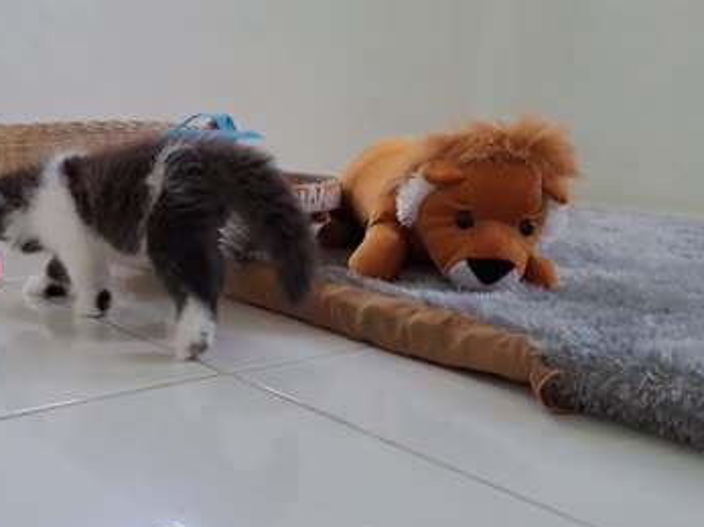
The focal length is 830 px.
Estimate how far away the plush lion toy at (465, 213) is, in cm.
119.3
